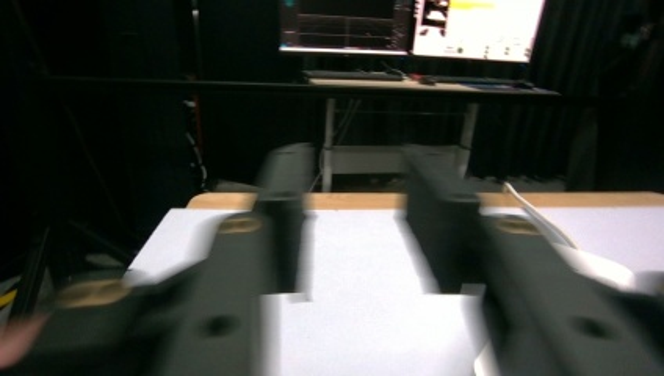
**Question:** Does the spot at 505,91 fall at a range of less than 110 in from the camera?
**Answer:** Yes

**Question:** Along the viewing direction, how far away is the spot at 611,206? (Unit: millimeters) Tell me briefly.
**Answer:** From where the picture was taken, the spot at 611,206 is about 476 mm away.

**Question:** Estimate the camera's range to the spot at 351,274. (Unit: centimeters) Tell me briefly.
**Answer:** The estimated depth of the spot at 351,274 from the camera is 28.4 cm.

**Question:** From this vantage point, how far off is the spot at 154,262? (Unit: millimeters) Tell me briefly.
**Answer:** The spot at 154,262 is at a depth of 286 mm.

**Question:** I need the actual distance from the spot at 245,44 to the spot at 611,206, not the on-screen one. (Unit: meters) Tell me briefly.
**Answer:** Measured in 3D, the distance from the spot at 245,44 to the spot at 611,206 is 1.731 m.

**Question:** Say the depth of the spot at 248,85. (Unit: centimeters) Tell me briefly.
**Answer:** The spot at 248,85 sits 97.4 cm from the camera.

